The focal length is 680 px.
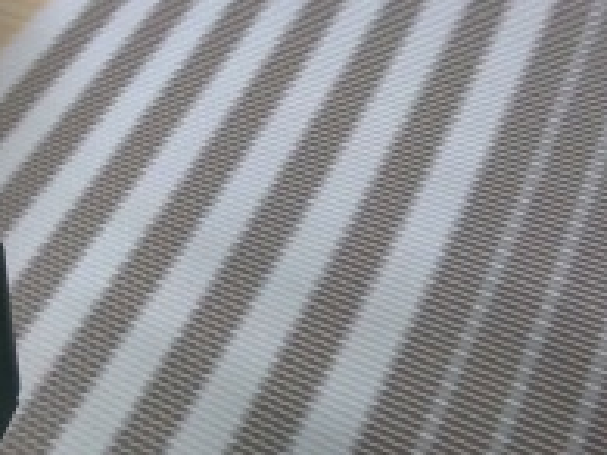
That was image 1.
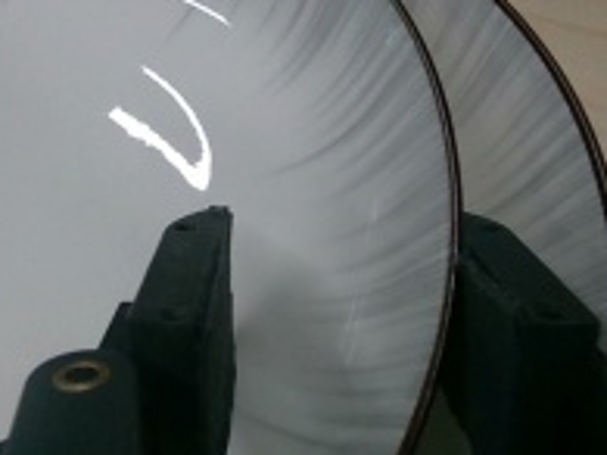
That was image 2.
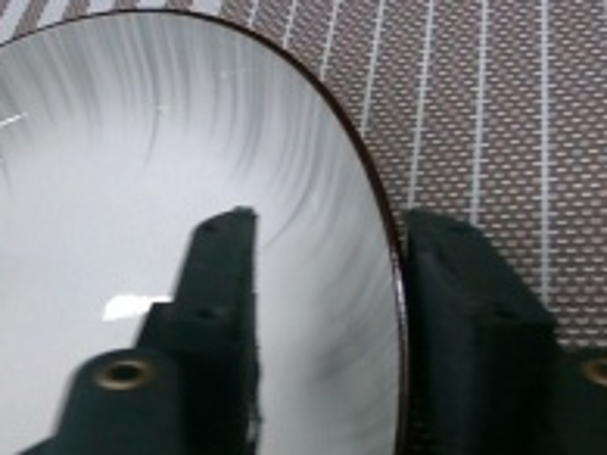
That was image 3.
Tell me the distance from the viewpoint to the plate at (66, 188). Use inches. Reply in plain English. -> 6.8 inches, roughly.
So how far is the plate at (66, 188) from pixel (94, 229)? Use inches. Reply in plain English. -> About 0.6 inches apart.
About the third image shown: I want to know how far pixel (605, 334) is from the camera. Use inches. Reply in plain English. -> Somewhere near 4.5 inches.
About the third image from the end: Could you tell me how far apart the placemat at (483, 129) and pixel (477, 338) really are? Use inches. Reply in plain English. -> Just about 2.3 inches.
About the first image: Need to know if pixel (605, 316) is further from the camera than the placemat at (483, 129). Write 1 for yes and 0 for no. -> 0
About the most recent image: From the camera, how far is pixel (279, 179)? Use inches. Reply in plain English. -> Maybe 5.0 inches.
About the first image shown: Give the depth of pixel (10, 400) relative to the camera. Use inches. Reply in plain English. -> The camera is 3.3 inches from pixel (10, 400).
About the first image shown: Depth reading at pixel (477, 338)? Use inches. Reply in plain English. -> 5.8 inches.
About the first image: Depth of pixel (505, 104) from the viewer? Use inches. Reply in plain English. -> I'd say 7.1 inches.
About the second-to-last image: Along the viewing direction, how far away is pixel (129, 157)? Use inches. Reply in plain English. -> Approximately 5.7 inches.
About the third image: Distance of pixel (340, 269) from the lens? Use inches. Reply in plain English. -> Estimated at 4.1 inches.
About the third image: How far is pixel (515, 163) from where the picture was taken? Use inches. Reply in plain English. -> Estimated at 5.3 inches.
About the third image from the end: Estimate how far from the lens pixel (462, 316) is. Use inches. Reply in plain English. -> Depth: 5.9 inches.
